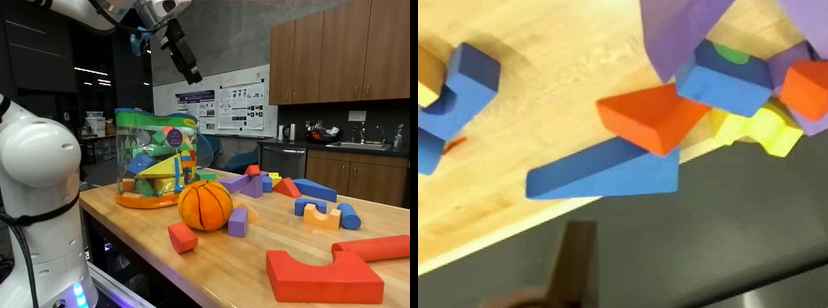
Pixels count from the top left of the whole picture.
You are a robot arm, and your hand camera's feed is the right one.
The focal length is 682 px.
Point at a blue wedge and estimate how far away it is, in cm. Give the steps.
Location: (604, 170)
Edges: (601, 143), (603, 196)
Apparent span = sqrt((603 - 601)^2 + (196 - 143)^2) = 53 px
Real span ≈ 5.1 cm
Depth = focal length * real span / apparent span = 682 * 5.1 / 53 = 65.6 cm
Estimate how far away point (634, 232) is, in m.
2.46
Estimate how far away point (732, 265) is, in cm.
267.4
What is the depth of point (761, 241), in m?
2.56
